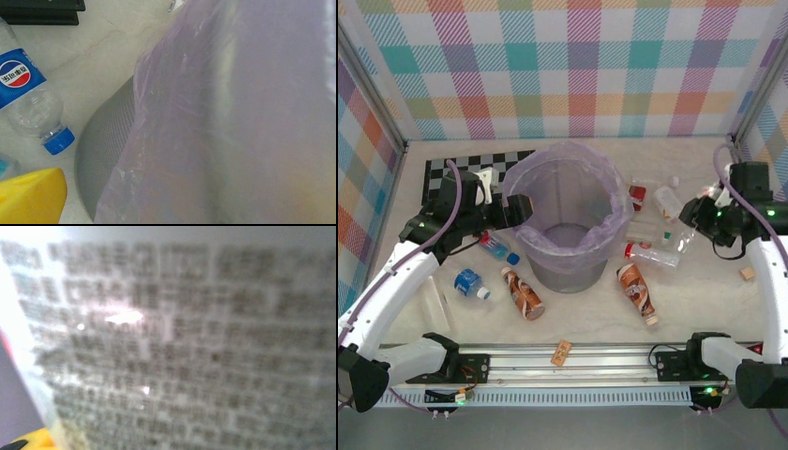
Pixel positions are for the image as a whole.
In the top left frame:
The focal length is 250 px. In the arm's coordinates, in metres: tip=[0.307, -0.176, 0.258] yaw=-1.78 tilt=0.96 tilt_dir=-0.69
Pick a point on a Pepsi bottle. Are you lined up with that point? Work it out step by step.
Pepsi bottle: at (20, 93)
Where the gripper would land if it went straight down: (59, 180)
Offset right in the picture: about -0.057 m
Offset up in the picture: about 0.079 m
Picture right, in the arm's axes = (cos(yaw), sin(yaw)) = (cos(-1.78), sin(-1.78)) = (-0.208, -0.978)
Picture up, in the arm's axes = (-sin(yaw), cos(yaw)) = (0.978, -0.208)
Move = offset right * picture right + offset up * picture up = -0.057 * (-0.208, -0.978) + 0.079 * (0.978, -0.208) = (0.089, 0.039) m
New position = tip + move = (0.307, -0.176) + (0.089, 0.039) = (0.396, -0.137) m
Length of the move = sqrt(0.089^2 + 0.039^2) = 0.097 m
Lined up (within 0.02 m)? 0.097 >= 0.02, so no
